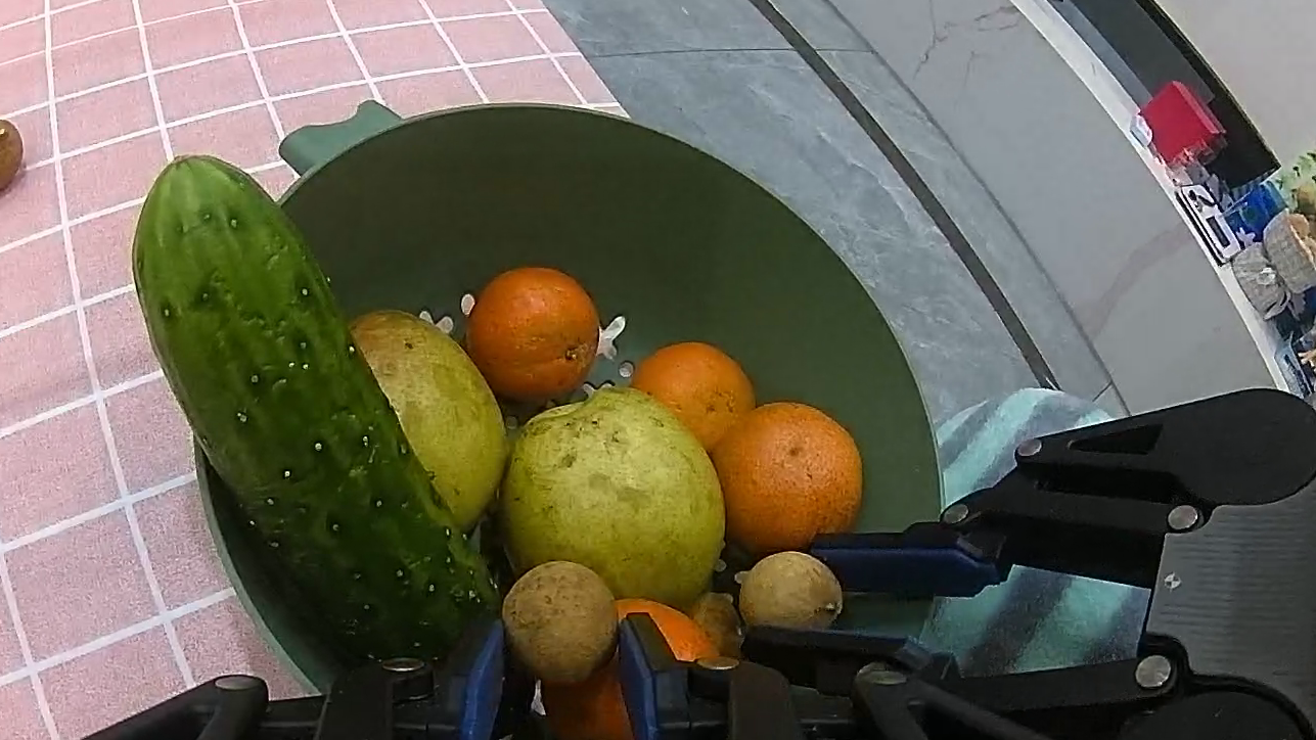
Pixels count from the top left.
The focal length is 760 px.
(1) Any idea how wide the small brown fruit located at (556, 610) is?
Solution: 1.0 in
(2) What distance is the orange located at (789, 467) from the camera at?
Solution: 8.2 in
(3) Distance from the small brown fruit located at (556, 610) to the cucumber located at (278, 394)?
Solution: 2.7 in
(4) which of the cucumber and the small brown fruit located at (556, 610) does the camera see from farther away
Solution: The small brown fruit
